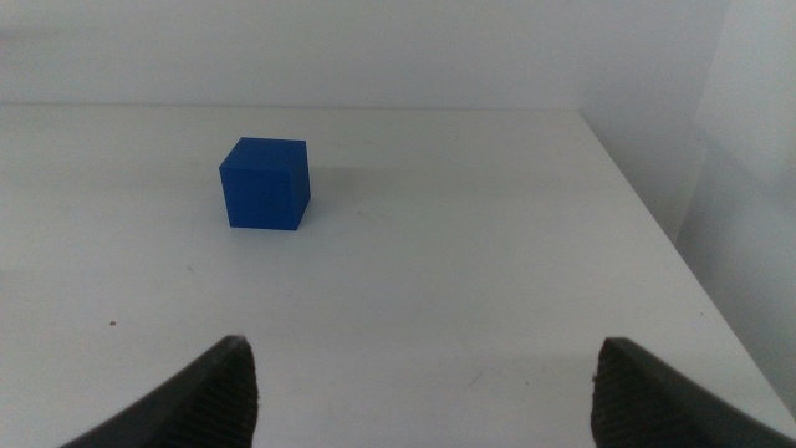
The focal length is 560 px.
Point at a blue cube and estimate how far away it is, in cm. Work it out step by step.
Location: (264, 168)
Opposite edges: (262, 228), (267, 140)
Apparent size = √((267 − 262)² + (228 − 140)²) = 88 px
True size ≈ 6.7 cm
Depth = focal length × true size / apparent size = 560 × 6.7 / 88 = 42.6 cm
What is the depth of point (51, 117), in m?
0.586
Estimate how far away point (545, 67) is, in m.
0.619
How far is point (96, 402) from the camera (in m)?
0.295
